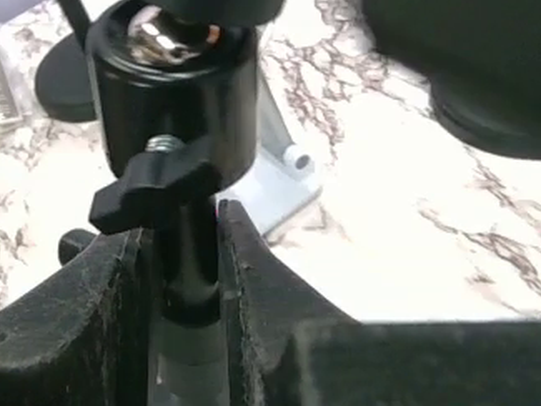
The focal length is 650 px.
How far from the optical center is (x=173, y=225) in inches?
4.62

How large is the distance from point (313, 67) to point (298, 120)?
51 mm

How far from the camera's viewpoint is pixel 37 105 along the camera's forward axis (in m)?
0.494

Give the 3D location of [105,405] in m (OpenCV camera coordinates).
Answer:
(-0.018, 0.022, 0.074)

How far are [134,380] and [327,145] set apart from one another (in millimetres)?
310

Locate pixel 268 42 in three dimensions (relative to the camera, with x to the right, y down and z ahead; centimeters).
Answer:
(-0.2, -11.9, 47.4)

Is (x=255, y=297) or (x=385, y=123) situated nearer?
(x=255, y=297)

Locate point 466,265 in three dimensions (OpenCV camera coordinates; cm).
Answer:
(9.3, 2.9, 32.5)

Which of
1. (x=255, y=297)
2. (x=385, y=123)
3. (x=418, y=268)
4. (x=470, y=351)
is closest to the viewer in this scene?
(x=470, y=351)

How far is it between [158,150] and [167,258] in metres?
0.028

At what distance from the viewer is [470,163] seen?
0.363 m

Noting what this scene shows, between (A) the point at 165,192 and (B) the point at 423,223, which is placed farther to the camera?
(B) the point at 423,223

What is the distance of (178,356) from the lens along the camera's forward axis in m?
0.132

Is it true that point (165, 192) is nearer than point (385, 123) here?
Yes

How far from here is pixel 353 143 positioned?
1.282 feet

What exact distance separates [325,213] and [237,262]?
0.262 meters

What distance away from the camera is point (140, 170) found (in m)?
0.101

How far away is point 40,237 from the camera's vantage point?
401 millimetres

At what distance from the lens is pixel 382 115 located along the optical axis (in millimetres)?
401

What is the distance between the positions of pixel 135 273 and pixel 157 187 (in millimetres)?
14

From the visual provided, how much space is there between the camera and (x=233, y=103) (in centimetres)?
10.0

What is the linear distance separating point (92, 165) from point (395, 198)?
20.2 centimetres

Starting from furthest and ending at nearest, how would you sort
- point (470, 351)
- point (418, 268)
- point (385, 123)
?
point (385, 123), point (418, 268), point (470, 351)
